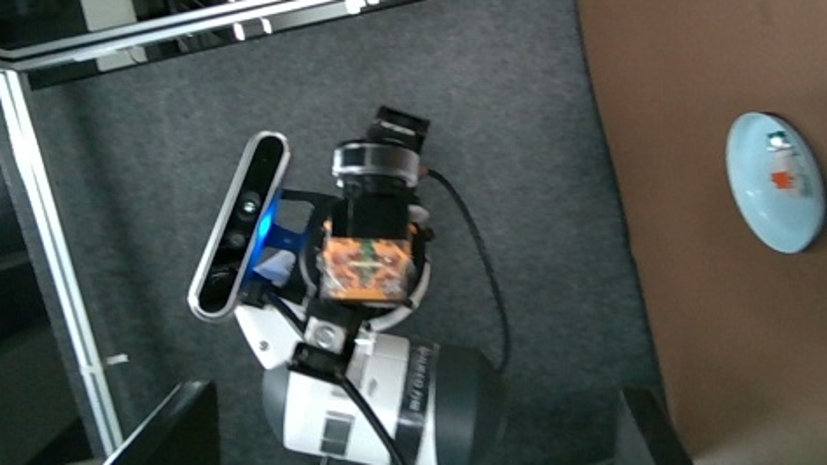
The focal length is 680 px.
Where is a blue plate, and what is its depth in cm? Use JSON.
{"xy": [771, 165], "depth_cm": 85.1}
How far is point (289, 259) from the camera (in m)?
0.487
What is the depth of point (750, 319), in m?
1.034
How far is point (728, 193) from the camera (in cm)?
101.0
